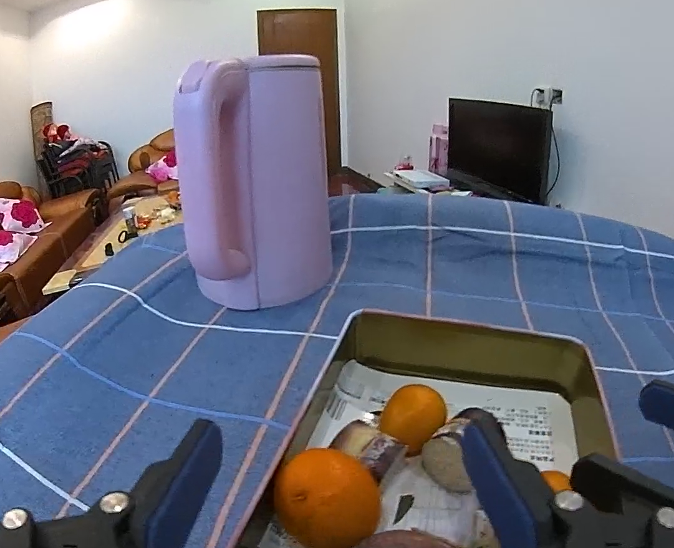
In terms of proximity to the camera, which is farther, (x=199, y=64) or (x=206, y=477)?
(x=199, y=64)

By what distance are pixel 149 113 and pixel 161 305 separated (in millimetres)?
4038

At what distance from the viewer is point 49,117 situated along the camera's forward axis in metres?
3.031

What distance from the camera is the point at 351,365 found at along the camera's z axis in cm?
24.3

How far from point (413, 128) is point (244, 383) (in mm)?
2891

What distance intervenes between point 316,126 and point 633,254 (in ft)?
1.206

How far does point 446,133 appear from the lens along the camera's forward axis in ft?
7.149

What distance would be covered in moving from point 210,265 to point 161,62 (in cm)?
417.6

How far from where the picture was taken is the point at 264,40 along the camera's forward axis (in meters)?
3.560

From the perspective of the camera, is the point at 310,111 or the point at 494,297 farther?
the point at 494,297

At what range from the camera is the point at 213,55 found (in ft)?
11.301

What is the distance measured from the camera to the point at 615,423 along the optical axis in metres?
0.186

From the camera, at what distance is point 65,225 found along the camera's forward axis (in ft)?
7.217

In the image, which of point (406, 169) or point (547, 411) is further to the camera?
point (406, 169)

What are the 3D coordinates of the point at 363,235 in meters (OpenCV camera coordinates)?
(0.029, -0.043, 0.421)

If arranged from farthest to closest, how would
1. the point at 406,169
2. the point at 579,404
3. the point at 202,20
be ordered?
the point at 202,20
the point at 406,169
the point at 579,404

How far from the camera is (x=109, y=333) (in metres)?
0.268

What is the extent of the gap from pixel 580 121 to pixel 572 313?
1465 millimetres

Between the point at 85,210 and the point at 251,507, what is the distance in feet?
10.409

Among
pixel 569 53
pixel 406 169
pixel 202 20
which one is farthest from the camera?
pixel 202 20

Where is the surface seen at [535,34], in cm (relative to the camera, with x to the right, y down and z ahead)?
(92.9, -118.7, 138.2)

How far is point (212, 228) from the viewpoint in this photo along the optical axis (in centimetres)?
24.2

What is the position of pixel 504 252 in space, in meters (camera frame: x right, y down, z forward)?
(0.174, -0.026, 0.372)
